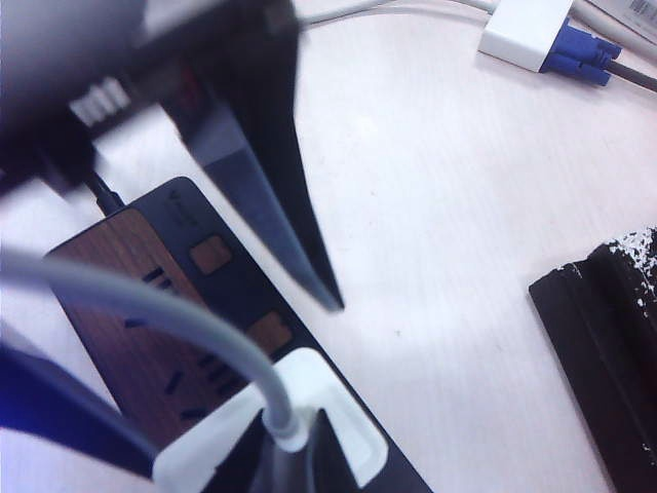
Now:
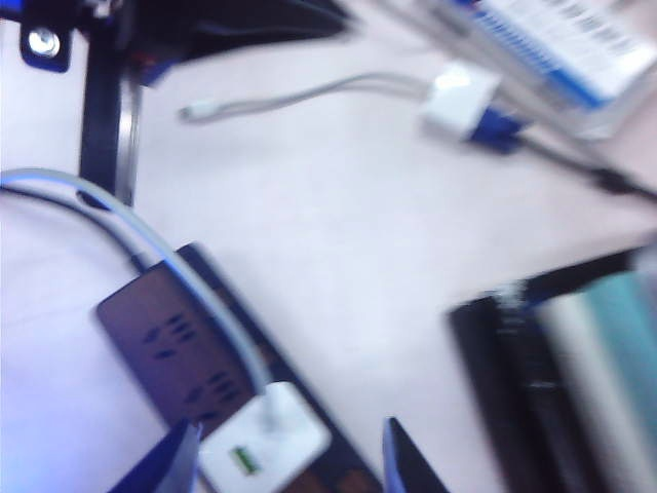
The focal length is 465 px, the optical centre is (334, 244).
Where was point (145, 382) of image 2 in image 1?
[103, 363]
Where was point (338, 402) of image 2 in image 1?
[382, 402]
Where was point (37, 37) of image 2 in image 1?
moved
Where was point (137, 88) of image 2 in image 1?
moved
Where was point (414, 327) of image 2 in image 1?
[491, 300]
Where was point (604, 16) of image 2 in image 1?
out of view
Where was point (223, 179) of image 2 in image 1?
hidden
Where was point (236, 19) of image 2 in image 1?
moved
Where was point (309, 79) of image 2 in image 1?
out of view
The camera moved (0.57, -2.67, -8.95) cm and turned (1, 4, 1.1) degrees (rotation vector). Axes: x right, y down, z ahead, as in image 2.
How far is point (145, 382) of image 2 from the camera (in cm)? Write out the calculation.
Match in image 1: (103, 363)
Lens distortion: small
With the camera's turn undone = (103, 363) rotated by (-1, -4, -1.1) degrees = (62, 381)
Disparity in x = 62 - 145 = -83 px
Pixels from centre = 62 - 334 = -272 px
Depth = (focal length × move right - pixels from centre × move ahead) / disparity = (465 × 0.57 - (-272) × (-8.95)) / (-83) = (265.05 - 2434.4) / (-83) = -2169.35 / (-83) = 26.1 cm
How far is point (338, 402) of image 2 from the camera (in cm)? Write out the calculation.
Match in image 1: (382, 402)
Lens distortion: small
With the camera's turn undone = (382, 402) rotated by (-1, -4, -1.1) degrees = (353, 410)
Disparity in x = 353 - 338 = 15 px
Pixels from centre = 353 - 334 = 19 px
Depth = (focal length × move right - pixels from centre × move ahead) / disparity = (465 × 0.57 - 19 × (-8.95)) / 15 = (265.05 - (-170.05)) / 15 = 435.1 / 15 = 29.0 cm
